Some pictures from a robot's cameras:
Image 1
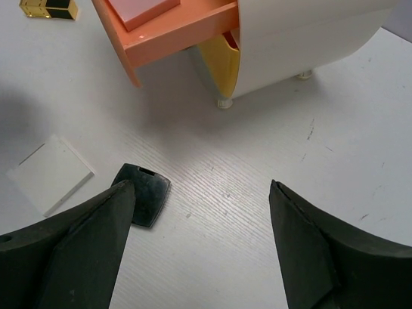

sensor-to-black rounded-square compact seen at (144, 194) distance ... 36.1 centimeters
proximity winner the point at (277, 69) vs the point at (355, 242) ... the point at (355, 242)
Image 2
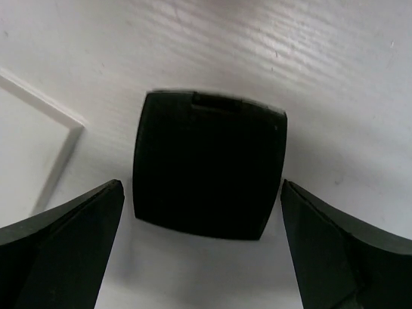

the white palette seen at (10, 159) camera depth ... 16.1 centimeters
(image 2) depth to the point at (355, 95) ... 13.7 centimeters
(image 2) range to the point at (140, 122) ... 13.1 centimeters
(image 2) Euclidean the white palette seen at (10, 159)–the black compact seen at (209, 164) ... 11.1 centimeters
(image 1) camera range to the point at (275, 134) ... 40.7 centimeters
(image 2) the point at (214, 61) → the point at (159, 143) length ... 4.7 centimeters
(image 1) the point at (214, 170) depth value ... 39.1 centimeters
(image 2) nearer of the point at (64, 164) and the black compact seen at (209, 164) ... the black compact seen at (209, 164)
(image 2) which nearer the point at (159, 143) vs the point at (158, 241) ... the point at (159, 143)
